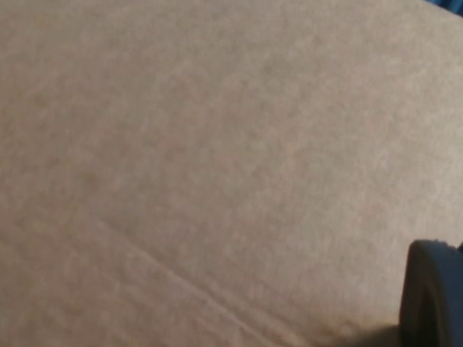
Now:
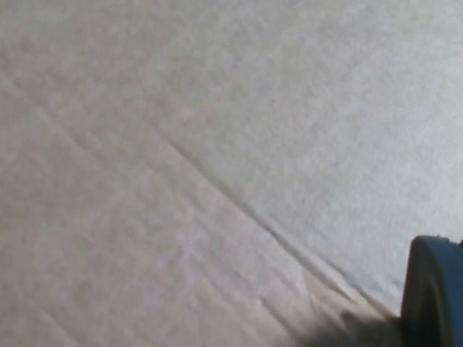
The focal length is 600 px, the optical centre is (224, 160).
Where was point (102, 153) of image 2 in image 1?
[25, 243]
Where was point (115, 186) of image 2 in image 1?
[37, 274]
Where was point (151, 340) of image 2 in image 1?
out of view
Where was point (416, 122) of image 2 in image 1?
[373, 143]
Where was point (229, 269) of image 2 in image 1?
[157, 341]
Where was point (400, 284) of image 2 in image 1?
[353, 324]
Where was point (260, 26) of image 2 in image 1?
[200, 78]
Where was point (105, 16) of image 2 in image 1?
[35, 103]
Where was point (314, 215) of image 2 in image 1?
[255, 265]
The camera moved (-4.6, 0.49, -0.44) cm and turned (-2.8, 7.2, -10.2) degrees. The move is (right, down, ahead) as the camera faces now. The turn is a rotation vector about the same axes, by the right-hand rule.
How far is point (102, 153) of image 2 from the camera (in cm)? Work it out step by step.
Same point in image 1: (25, 243)
Lens distortion: small
With the camera's turn undone = (25, 243) rotated by (2.8, -7.2, 10.2) degrees = (-71, 172)
Shift in x = -71 - 102 = -173 px
Pixels from centre = -71 - 224 = -295 px
Depth = (focal length * move right - pixels from centre * move ahead) / shift = (600 * (-4.6) - (-295) * (-0.44)) / (-173) = (-2760 - 129.8) / (-173) = -2889.8 / (-173) = 16.7 cm
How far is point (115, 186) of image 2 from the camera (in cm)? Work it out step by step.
Same point in image 1: (37, 274)
Lens distortion: small
With the camera's turn undone = (37, 274) rotated by (2.8, -7.2, 10.2) degrees = (-63, 206)
Shift in x = -63 - 115 = -178 px
Pixels from centre = -63 - 224 = -287 px
Depth = (focal length * move right - pixels from centre * move ahead) / shift = (600 * (-4.6) - (-287) * (-0.44)) / (-178) = (-2760 - 126.28) / (-178) = -2886.28 / (-178) = 16.2 cm
